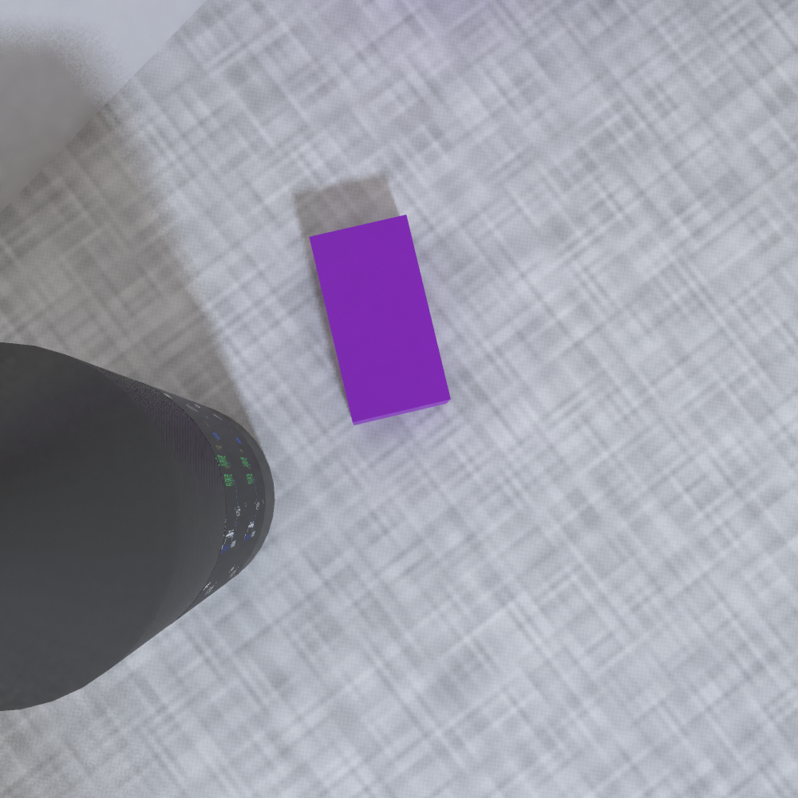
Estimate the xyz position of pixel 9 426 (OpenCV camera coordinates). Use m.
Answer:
(-0.082, 0.006, 0.223)

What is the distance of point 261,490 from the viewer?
433mm

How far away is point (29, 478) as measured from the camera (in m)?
0.216

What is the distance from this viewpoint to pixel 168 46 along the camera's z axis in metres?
0.500

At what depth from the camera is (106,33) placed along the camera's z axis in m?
0.450

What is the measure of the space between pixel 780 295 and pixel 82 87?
332 mm

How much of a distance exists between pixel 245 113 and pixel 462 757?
31.4 centimetres

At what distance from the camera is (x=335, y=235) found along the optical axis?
0.465m

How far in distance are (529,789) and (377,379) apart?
198mm

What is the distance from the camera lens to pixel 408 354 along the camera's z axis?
46.2cm

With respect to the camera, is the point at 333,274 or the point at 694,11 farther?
the point at 694,11

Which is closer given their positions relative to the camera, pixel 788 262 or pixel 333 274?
pixel 333 274

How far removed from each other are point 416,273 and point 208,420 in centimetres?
13.1

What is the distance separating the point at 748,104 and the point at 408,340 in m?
0.202

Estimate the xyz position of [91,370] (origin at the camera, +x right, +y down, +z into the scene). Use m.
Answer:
(-0.074, -0.007, 0.255)

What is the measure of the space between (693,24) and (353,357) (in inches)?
9.11

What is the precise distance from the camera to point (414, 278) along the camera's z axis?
464 millimetres

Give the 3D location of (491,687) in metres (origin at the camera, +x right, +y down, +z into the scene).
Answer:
(0.042, 0.131, 0.483)

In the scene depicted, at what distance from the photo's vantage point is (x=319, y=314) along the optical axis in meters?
0.493

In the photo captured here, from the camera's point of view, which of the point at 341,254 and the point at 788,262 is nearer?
the point at 341,254

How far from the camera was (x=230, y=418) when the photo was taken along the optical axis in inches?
18.90
